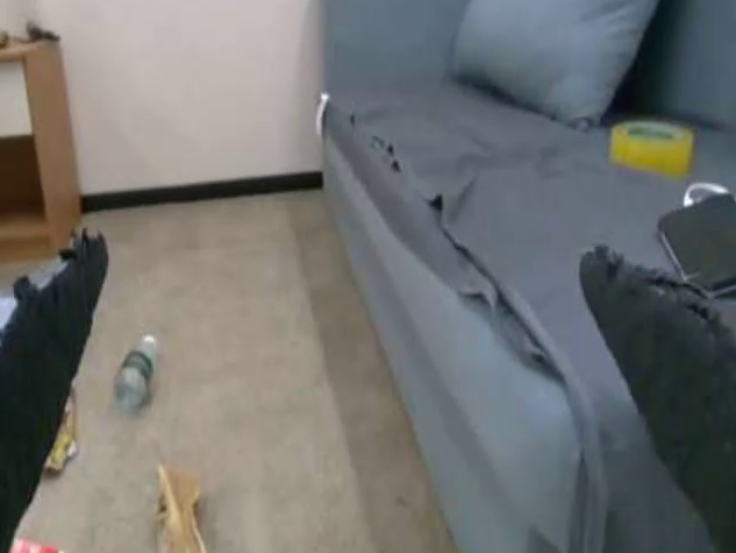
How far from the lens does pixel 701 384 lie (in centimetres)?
9.2

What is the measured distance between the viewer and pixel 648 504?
0.499 meters

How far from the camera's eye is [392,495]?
0.880 m

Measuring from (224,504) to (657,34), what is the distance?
1130mm

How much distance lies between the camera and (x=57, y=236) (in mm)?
1533

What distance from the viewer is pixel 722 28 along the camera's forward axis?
3.763ft

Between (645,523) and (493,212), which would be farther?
(493,212)

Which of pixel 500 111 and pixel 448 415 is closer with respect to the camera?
pixel 448 415

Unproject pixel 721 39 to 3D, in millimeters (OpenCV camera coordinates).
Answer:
(657, -337, 1148)

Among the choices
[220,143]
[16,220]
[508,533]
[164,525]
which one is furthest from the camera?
[220,143]

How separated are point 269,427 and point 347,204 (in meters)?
0.465

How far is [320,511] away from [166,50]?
1.326 m

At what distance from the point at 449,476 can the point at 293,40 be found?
1327 mm

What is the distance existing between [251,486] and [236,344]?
36.2 centimetres

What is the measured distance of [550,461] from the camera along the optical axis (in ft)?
1.704

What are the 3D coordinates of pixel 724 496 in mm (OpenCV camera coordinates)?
(52, 24, 91)

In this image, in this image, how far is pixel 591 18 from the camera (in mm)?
1191

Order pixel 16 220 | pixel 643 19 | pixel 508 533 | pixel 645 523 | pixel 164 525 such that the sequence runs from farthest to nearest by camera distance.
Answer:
1. pixel 16 220
2. pixel 643 19
3. pixel 164 525
4. pixel 508 533
5. pixel 645 523

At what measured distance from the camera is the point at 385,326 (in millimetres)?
1101

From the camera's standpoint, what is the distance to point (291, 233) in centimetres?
166.1

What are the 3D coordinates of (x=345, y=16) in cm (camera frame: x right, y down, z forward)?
(-7.2, -58.3, 168.3)

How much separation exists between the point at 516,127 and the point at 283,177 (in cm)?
95.5
